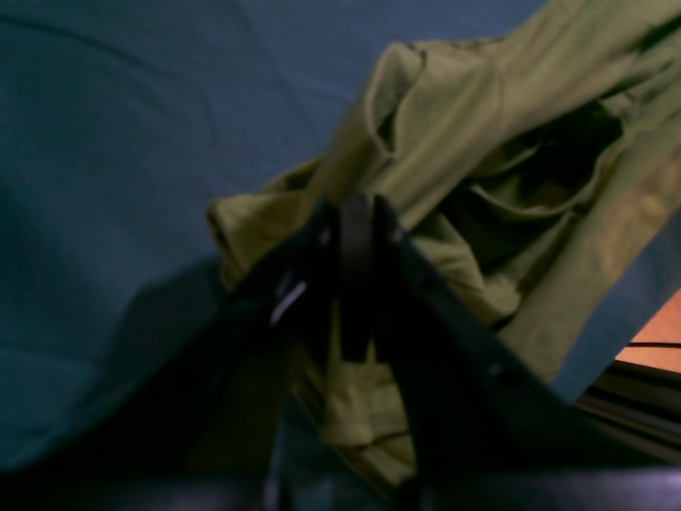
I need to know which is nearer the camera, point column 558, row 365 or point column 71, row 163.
Point column 71, row 163
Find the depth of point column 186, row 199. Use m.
0.191 meters
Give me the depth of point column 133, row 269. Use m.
0.183 meters
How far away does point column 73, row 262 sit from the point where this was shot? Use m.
0.177 meters
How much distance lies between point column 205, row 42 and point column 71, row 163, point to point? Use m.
0.087 meters
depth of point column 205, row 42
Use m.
0.197 meters
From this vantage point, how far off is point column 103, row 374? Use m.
0.178 meters
